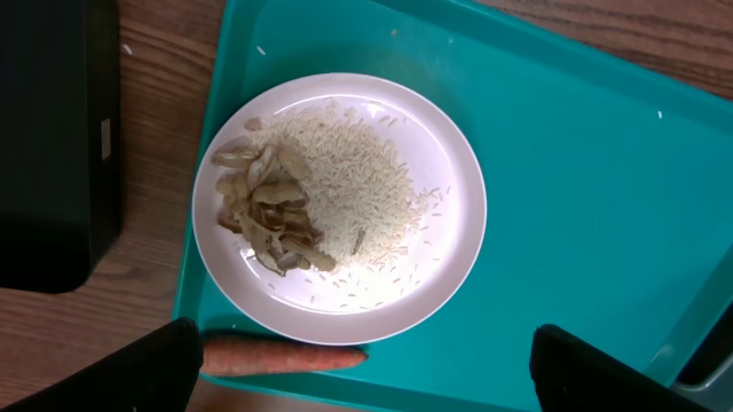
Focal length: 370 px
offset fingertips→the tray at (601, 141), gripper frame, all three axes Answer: 16.1 centimetres right, 0.1 centimetres up and 17.7 centimetres forward, gripper frame.
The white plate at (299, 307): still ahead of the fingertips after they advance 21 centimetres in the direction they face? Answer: no
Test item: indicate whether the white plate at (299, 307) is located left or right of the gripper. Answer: The answer is left.
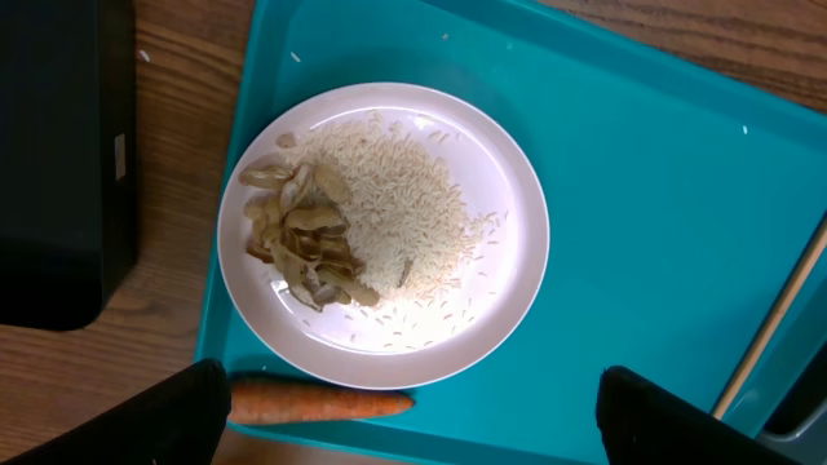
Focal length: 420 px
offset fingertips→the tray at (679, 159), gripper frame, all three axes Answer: 16.1 centimetres right, 0.1 centimetres up and 17.7 centimetres forward, gripper frame.
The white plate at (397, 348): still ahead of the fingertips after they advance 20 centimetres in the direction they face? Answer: no
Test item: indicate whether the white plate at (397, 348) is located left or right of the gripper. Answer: The answer is left.
